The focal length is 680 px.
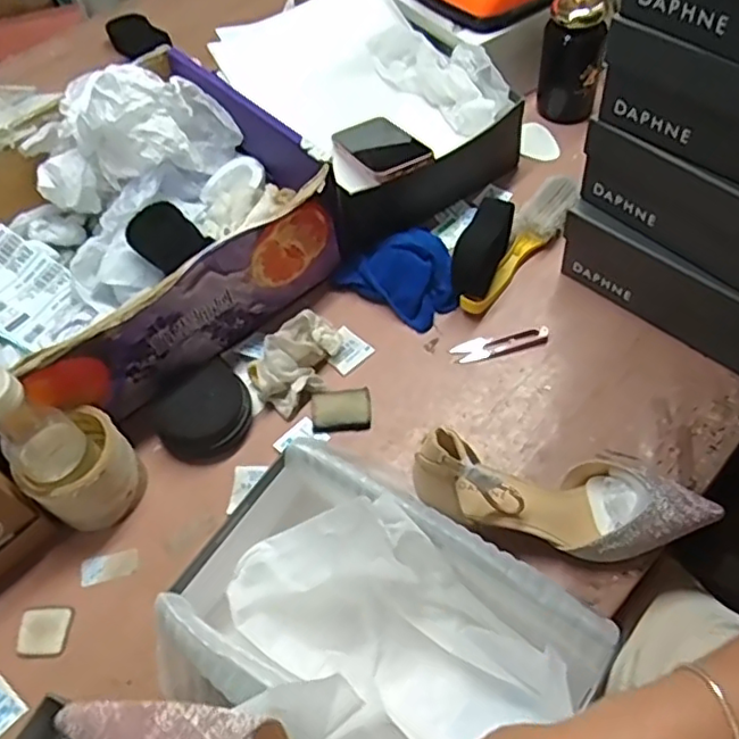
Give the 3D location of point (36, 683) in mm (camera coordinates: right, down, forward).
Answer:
(-270, 257, 575)

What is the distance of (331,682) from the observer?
42.0cm

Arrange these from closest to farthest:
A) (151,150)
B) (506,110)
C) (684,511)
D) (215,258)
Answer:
(684,511) < (215,258) < (151,150) < (506,110)

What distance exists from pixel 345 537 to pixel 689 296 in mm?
406

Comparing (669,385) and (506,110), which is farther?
(506,110)

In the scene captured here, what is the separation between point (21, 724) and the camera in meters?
0.561

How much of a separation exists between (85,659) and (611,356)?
0.562 metres

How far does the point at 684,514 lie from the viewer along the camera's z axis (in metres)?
0.557

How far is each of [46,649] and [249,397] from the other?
0.912 feet

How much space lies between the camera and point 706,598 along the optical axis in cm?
59.0

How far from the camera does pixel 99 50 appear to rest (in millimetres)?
1093

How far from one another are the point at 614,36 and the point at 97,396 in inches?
21.62

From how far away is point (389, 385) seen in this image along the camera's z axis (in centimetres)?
70.6

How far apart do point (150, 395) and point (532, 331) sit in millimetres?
392

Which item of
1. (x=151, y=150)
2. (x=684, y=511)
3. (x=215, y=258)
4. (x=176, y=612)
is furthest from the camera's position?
(x=151, y=150)

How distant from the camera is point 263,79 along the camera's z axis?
879 mm

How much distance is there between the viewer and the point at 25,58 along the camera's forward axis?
110.0cm

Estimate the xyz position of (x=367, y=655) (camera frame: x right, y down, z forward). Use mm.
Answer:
(-1, 226, 537)

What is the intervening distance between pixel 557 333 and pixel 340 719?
1.474 ft

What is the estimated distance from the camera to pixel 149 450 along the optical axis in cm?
69.7

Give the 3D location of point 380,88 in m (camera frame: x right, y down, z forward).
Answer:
(0.015, -0.353, 0.872)

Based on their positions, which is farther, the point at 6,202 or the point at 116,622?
the point at 6,202

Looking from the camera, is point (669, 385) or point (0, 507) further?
point (669, 385)
